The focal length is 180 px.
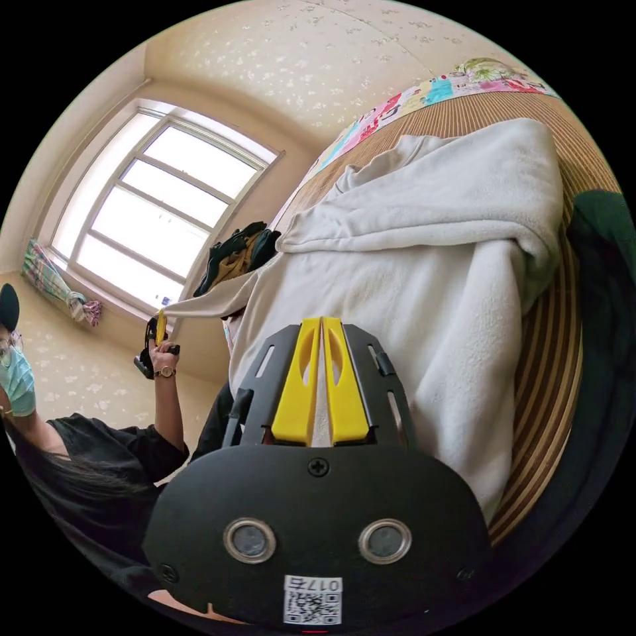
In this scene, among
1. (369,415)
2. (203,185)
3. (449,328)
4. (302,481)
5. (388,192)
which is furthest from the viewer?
(203,185)

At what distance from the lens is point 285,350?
0.308 feet

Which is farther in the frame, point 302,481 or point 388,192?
point 388,192

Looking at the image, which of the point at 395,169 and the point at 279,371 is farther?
the point at 395,169

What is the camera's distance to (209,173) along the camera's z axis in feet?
3.794

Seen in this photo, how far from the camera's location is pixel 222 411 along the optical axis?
406 millimetres

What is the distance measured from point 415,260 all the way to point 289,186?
170.3cm

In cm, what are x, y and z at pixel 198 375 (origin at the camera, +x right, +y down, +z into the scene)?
(-115.3, 48.5, 152.0)

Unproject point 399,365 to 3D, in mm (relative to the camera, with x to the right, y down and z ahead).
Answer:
(51, 25, 110)

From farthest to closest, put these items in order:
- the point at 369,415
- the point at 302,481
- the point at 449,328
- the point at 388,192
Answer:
1. the point at 388,192
2. the point at 449,328
3. the point at 369,415
4. the point at 302,481

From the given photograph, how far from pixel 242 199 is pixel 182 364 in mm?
1527

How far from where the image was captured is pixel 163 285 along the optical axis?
1212mm

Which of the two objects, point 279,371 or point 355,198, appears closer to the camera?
point 279,371

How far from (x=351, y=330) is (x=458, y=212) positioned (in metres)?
0.111

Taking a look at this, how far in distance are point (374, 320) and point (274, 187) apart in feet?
5.570

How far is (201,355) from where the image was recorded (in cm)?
146.7

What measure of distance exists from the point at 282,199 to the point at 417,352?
169.6 cm

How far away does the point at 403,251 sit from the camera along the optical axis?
13.7 cm

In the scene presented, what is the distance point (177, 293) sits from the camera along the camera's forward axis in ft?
4.213

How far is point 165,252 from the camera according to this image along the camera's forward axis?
1171 millimetres

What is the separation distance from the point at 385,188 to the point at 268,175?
1627mm

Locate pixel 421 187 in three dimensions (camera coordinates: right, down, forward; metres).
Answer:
(0.097, -0.130, 0.133)

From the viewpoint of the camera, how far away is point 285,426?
0.061m
